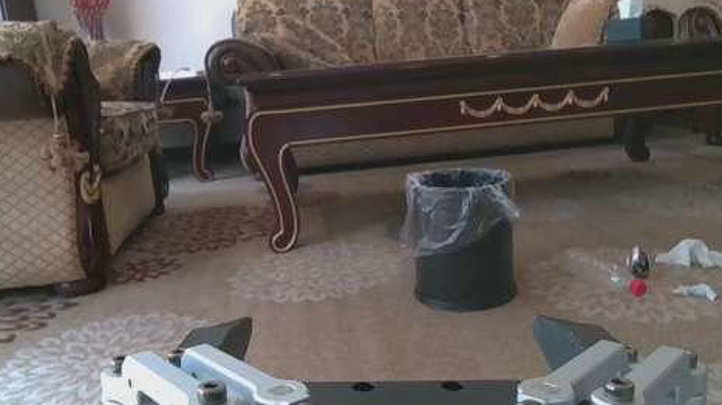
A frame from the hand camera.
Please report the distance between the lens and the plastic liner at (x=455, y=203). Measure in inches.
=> The distance from the camera to the plastic liner at (x=455, y=203) is 47.6 inches.
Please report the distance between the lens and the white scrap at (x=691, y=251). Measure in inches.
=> The distance from the camera to the white scrap at (x=691, y=251) is 54.7 inches.
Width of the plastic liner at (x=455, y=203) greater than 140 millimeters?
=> yes
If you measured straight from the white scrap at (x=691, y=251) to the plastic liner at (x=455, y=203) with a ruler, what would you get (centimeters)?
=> Between the white scrap at (x=691, y=251) and the plastic liner at (x=455, y=203), the distance is 61.2 centimeters.
